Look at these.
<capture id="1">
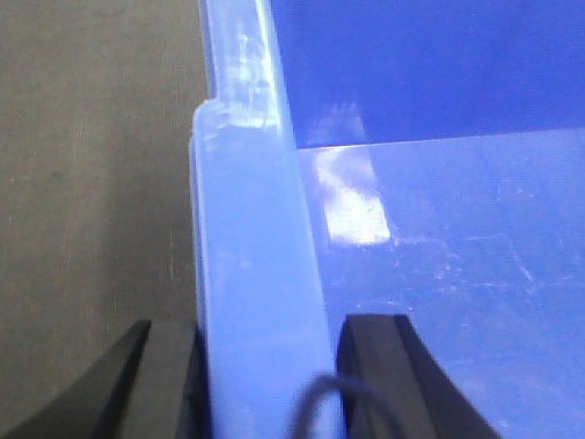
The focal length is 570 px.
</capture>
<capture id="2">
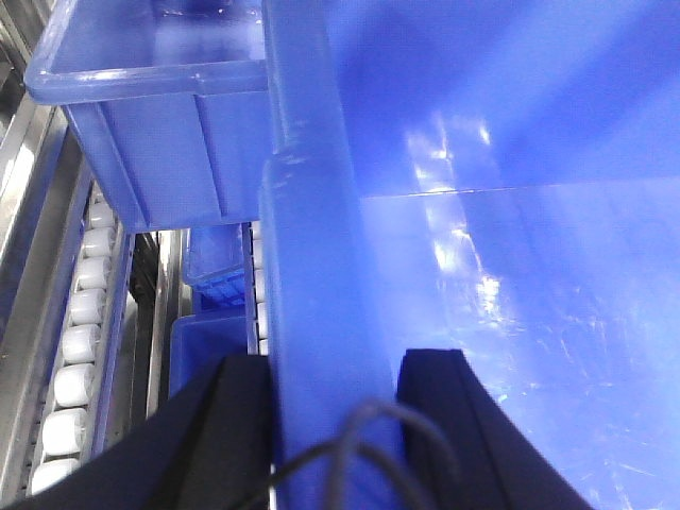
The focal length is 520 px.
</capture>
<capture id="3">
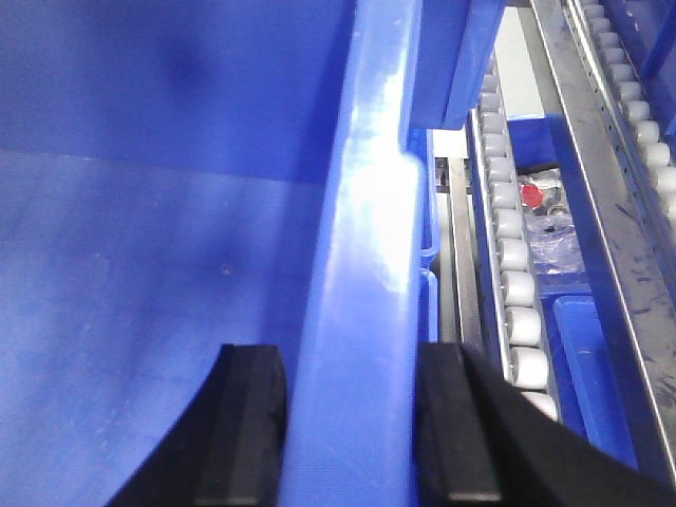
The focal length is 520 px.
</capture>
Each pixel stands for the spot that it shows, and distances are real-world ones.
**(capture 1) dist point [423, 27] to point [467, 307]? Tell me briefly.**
Roughly 13.6 cm.

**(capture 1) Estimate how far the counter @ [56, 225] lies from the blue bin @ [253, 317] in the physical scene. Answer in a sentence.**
It comes to 46.3 cm.

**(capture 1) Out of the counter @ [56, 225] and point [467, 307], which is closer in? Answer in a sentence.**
The nearer one is point [467, 307].

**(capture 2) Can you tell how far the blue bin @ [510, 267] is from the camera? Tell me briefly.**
Estimated at 32.2 cm.

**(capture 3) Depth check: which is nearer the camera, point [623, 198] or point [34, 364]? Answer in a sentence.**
Point [34, 364] is closest.

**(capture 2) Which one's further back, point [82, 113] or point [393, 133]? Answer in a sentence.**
Point [82, 113] is more distant.

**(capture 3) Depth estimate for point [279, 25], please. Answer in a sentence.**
It's 21.9 cm away.

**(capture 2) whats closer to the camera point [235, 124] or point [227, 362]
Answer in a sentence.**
Point [227, 362] is nearer.

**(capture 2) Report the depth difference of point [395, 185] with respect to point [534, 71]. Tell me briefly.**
Around 7.4 cm deeper.

